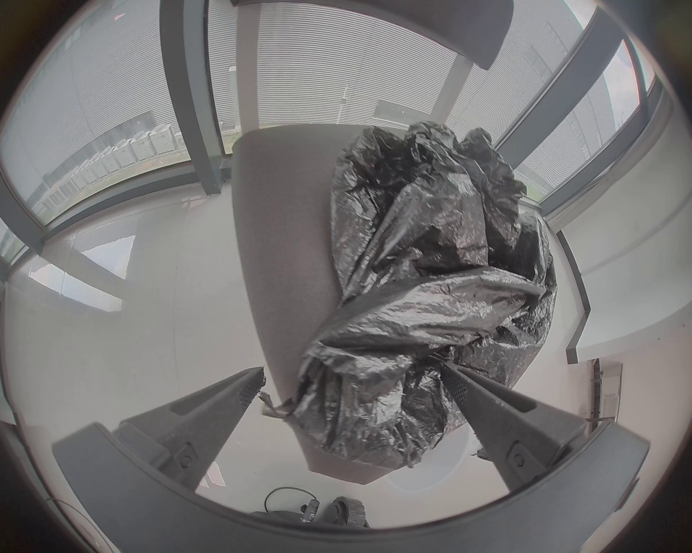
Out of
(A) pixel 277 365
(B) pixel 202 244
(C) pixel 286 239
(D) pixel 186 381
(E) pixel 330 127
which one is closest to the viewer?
(A) pixel 277 365

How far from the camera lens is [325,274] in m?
0.119

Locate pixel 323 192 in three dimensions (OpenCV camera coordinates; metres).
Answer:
(-0.018, -0.071, 0.146)

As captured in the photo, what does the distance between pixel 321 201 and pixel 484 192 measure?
0.125 metres

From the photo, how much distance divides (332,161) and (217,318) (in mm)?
526

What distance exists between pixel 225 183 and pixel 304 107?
427 mm

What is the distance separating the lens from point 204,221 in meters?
0.559

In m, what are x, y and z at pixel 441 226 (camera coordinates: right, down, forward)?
(0.055, -0.029, 0.097)

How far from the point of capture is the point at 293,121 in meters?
0.568

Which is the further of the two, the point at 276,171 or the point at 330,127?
the point at 330,127

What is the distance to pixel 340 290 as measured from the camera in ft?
0.387

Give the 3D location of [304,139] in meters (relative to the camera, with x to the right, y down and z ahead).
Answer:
(-0.045, -0.151, 0.173)

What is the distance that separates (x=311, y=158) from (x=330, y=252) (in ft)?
0.350

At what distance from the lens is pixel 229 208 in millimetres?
603

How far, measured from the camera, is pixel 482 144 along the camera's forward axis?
0.376 ft

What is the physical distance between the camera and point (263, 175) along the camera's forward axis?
0.143m

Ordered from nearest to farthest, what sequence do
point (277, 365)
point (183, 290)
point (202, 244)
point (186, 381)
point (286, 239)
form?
point (277, 365) < point (286, 239) < point (186, 381) < point (183, 290) < point (202, 244)

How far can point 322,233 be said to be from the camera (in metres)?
0.130

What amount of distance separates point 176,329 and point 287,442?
18.05 inches

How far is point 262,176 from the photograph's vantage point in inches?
5.58

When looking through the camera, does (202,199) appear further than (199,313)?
Yes

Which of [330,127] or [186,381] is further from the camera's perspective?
[186,381]

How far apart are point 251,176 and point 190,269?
1.800ft
